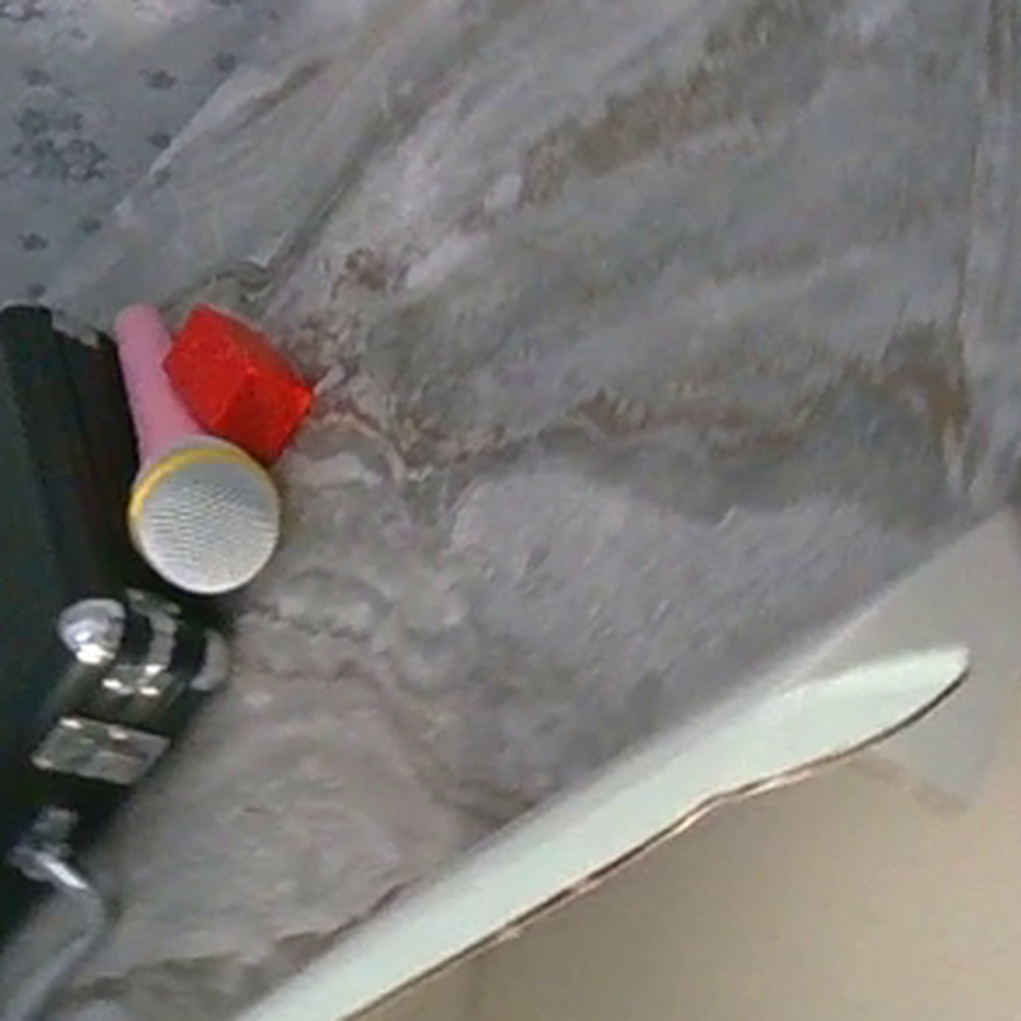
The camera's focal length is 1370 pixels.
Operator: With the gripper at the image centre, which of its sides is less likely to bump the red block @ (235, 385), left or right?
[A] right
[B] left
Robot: A
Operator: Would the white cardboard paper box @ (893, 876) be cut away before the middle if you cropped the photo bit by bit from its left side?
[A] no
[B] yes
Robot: A
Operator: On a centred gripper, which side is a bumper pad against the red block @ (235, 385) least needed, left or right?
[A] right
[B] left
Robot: A
